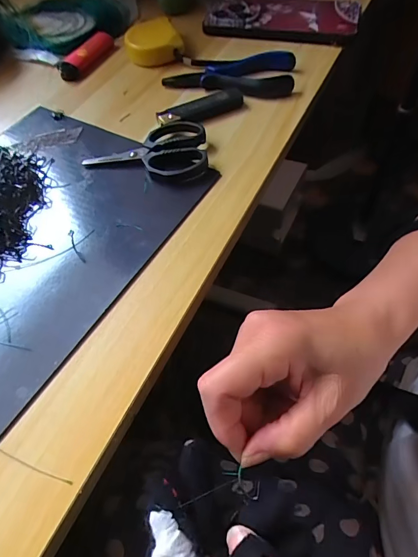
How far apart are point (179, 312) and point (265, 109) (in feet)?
0.72

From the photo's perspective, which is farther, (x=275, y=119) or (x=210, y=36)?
(x=210, y=36)

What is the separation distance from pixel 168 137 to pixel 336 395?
0.800 ft

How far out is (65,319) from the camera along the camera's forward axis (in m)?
0.23

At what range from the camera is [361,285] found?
0.29 m

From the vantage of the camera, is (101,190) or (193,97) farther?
(193,97)

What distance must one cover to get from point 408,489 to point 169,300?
0.858 ft

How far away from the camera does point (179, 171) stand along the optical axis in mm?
293

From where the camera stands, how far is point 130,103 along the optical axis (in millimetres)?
369

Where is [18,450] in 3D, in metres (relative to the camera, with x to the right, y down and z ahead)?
(-0.097, 0.088, 0.193)

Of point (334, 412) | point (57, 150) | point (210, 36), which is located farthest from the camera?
point (210, 36)

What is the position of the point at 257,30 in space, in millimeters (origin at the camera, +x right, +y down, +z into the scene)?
(52, -264, 405)

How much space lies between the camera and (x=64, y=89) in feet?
1.24

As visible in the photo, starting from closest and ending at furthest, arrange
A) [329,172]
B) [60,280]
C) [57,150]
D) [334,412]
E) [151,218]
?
[334,412]
[60,280]
[151,218]
[57,150]
[329,172]

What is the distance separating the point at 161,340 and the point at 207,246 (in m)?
0.08

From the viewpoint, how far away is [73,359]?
22.0 cm

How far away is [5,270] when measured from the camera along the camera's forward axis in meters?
0.26

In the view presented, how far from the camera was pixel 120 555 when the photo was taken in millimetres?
338

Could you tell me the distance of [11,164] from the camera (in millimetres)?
291

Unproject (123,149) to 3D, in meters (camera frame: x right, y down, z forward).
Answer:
(-0.071, -0.107, 0.316)

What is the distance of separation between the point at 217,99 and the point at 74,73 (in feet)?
0.51

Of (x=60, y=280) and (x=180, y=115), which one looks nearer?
(x=60, y=280)

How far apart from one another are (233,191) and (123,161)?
94 millimetres
